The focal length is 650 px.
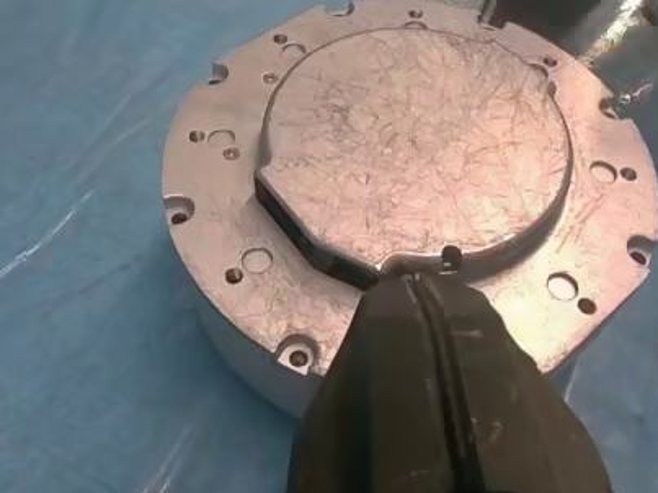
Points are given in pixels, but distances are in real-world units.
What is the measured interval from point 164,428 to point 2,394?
0.034m

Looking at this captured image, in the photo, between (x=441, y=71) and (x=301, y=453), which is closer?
(x=301, y=453)

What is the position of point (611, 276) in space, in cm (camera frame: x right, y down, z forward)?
(5.0, 0.5, 11.1)

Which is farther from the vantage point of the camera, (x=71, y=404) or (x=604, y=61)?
(x=604, y=61)

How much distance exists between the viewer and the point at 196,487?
0.395ft

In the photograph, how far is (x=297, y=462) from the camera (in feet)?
0.214

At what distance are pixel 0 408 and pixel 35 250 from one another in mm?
39

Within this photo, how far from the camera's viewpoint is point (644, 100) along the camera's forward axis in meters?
0.190

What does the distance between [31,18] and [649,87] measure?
0.634 ft

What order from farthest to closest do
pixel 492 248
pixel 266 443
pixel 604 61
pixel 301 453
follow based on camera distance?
pixel 604 61 > pixel 266 443 > pixel 492 248 > pixel 301 453

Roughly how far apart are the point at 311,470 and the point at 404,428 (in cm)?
1.0

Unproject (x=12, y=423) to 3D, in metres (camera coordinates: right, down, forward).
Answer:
(-0.061, 0.035, 0.125)

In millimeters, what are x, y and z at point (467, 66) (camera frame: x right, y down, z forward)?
(28, -36, 128)

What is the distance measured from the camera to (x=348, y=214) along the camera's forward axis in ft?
0.355

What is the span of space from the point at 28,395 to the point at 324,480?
91mm

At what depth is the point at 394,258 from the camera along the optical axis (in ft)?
0.343

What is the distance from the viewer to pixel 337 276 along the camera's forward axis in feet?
0.354

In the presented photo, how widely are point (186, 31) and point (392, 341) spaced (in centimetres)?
15.6

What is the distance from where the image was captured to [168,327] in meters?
0.141

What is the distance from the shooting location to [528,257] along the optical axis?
11.1 centimetres

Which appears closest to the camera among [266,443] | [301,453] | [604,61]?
[301,453]

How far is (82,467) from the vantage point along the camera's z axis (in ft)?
0.398

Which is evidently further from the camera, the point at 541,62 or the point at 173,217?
the point at 541,62
